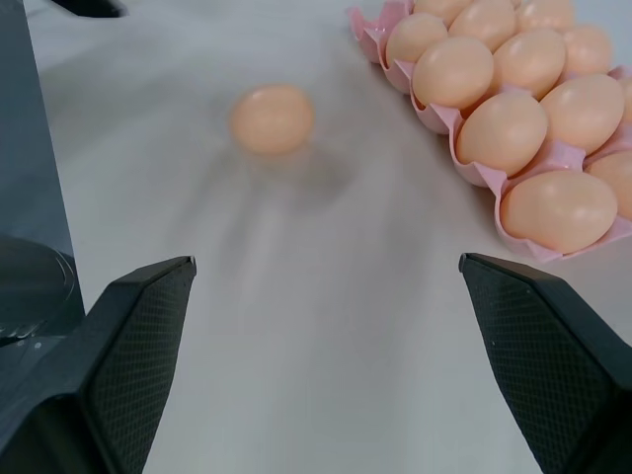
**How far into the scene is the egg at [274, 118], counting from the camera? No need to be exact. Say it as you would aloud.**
Twenty-two centimetres.

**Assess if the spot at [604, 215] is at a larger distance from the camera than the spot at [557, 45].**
No.

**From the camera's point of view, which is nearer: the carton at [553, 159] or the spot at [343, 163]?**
The carton at [553, 159].

